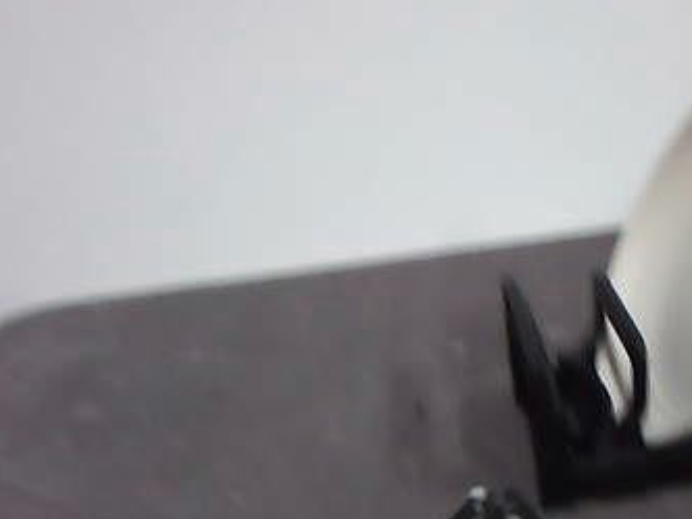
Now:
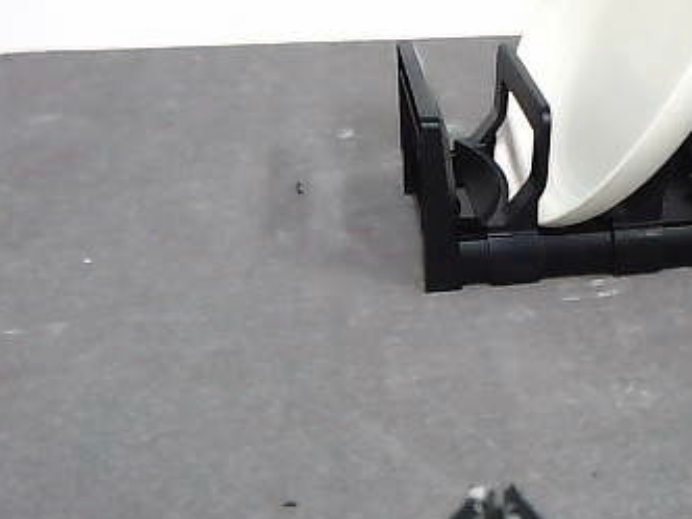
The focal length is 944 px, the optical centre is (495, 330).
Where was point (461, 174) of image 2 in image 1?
[566, 389]
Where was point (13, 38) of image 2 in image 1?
[163, 277]
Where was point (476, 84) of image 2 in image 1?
[574, 287]
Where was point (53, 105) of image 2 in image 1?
[199, 340]
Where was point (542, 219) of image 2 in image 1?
[647, 439]
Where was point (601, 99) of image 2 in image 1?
[691, 314]
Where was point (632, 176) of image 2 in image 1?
out of view
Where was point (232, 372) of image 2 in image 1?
out of view
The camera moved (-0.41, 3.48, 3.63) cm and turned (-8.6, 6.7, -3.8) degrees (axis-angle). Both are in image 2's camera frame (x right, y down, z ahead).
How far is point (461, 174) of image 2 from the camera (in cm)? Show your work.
In image 1: (566, 389)
Lens distortion: small
Without the rotation = (566, 389) rotated by (8.6, -6.7, 3.8) degrees = (456, 248)
Disparity in y = 248 - 174 = 74 px
Pixels from centre = 248 - 330 = -82 px
Depth = (focal length * move down - pixels from centre * move ahead) / disparity = (944 * 3.48 - (-82) * 3.63) / 74 = (3285.12 - (-297.66)) / 74 = 3582.78 / 74 = 48.4 cm
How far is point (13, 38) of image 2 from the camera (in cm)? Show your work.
In image 1: (163, 277)
Lens distortion: small
Without the rotation = (163, 277) rotated by (8.6, -6.7, 3.8) degrees = (33, 98)
Disparity in y = 98 - 38 = 60 px
Pixels from centre = 98 - 330 = -232 px
Depth = (focal length * move down - pixels from centre * move ahead) / disparity = (944 * 3.48 - (-232) * 3.63) / 60 = (3285.12 - (-842.16)) / 60 = 4127.28 / 60 = 68.8 cm
